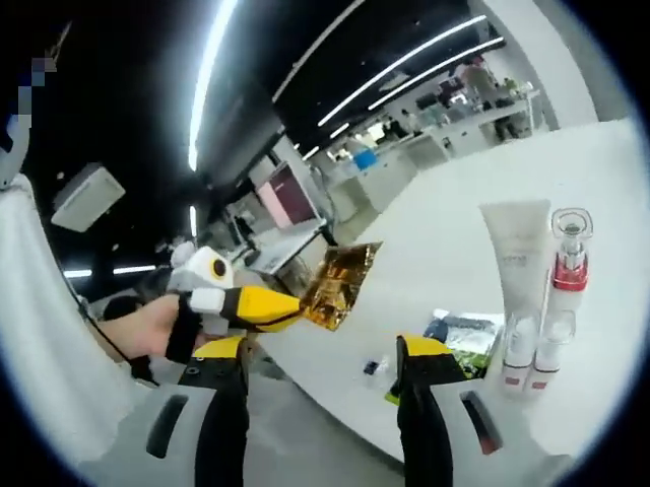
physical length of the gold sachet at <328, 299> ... 5.9 cm.
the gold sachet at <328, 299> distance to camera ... 13.8 cm.
